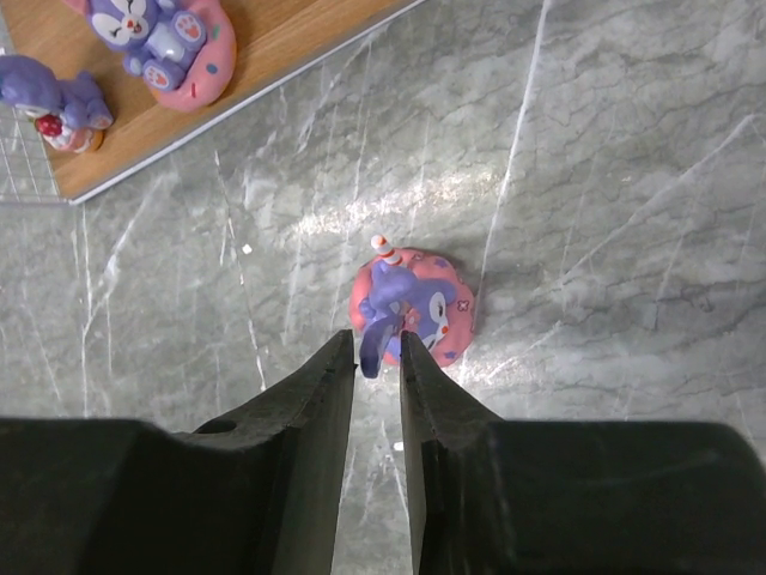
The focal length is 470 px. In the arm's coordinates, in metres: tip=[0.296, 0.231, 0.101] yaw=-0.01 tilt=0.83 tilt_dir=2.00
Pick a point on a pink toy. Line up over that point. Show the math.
Pink toy: at (411, 290)
Going straight down, the gripper lands at: (376, 343)
Gap right in the picture ≈ -0.001 m
Gap up in the picture ≈ 0.012 m
Picture right, in the arm's axes = (cos(yaw), sin(yaw)) = (cos(-0.01), sin(-0.01)) = (1.000, -0.010)
Picture up, in the arm's axes = (-sin(yaw), cos(yaw)) = (0.010, 1.000)
Move = gap right × picture right + gap up × picture up = -0.001 × (1.000, -0.010) + 0.012 × (0.010, 1.000) = (-0.001, 0.012) m
New position = tip + move = (0.296, 0.231) + (-0.001, 0.012) = (0.295, 0.243) m
Length of the move = √((-0.001)² + 0.012²) = 0.012 m
Lined up before the move (within 0.02 m)? 0.012 < 0.02, so yes
